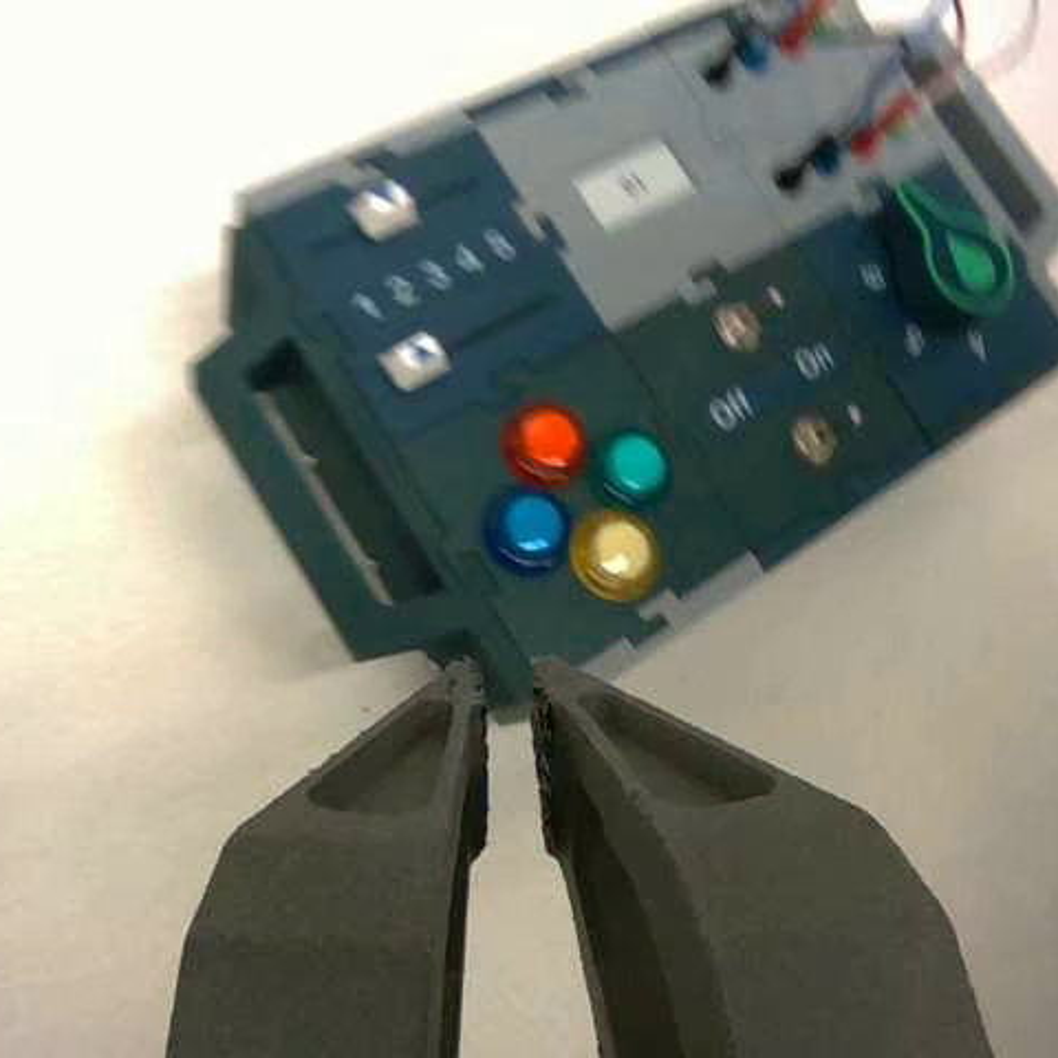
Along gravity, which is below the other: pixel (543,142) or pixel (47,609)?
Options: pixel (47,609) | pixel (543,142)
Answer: pixel (47,609)
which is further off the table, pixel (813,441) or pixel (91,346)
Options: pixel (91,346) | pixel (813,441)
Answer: pixel (813,441)
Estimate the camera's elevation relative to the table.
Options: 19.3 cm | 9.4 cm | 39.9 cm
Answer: 39.9 cm
